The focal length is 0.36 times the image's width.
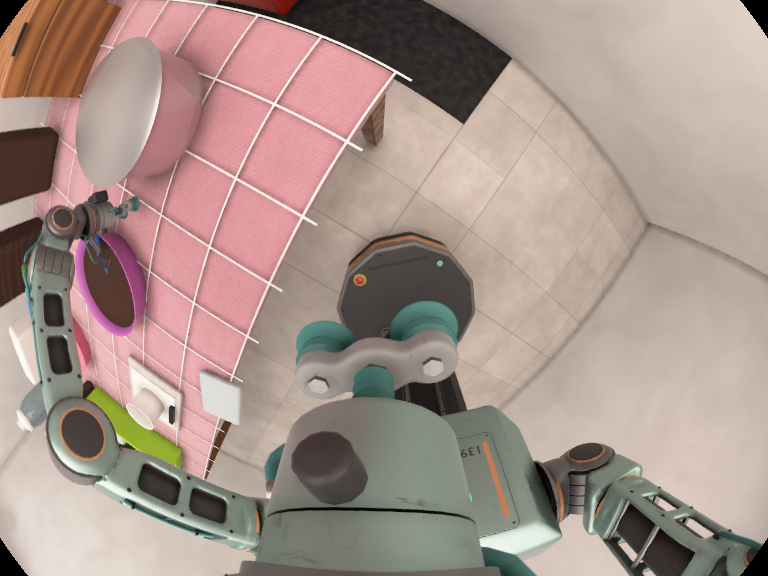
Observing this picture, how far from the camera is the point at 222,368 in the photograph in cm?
60.6

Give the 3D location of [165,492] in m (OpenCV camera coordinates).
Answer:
(-0.263, 0.246, 0.191)

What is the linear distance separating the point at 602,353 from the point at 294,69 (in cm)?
178.9

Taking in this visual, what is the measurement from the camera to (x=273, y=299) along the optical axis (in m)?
1.347

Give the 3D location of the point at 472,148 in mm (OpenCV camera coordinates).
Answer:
(389, -613, 1065)

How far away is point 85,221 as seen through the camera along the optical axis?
10.15 inches

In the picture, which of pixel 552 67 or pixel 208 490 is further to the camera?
pixel 552 67

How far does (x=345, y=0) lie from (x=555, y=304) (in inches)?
75.78

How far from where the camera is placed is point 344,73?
1.191ft

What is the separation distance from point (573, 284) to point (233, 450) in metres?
2.958

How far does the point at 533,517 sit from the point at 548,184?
134.1cm

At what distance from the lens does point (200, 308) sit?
53.6cm

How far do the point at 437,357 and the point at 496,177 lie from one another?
1241 mm

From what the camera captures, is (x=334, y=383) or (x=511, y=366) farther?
(x=511, y=366)

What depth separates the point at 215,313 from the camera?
541 mm

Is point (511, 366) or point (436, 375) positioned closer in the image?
point (436, 375)

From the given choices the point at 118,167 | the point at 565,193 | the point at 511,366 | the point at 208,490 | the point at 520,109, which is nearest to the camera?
the point at 208,490

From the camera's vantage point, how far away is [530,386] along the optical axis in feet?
5.165

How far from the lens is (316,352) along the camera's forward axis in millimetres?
112

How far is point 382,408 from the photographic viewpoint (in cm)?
6.1

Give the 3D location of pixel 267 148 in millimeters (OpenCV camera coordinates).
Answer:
(-204, -244, 412)

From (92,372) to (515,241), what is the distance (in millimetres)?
2065

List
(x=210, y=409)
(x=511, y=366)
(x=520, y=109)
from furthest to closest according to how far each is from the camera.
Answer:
(x=511, y=366), (x=520, y=109), (x=210, y=409)
